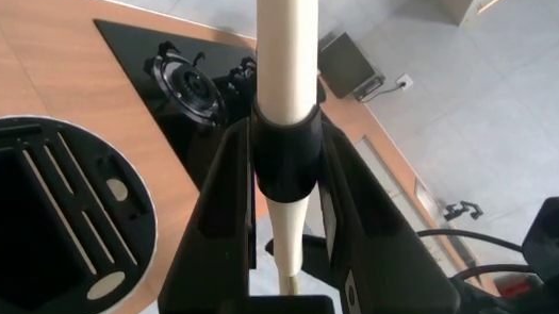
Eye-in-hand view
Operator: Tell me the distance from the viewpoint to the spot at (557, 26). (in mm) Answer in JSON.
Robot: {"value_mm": 1608}
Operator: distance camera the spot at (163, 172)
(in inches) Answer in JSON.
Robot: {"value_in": 22.4}
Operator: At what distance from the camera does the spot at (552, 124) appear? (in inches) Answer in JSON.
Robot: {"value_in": 66.1}
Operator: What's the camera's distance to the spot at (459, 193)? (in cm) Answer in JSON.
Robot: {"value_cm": 189.1}
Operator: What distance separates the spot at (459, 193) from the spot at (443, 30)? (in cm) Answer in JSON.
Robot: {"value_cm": 85.9}
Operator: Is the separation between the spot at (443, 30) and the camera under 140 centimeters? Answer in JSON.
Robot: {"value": false}
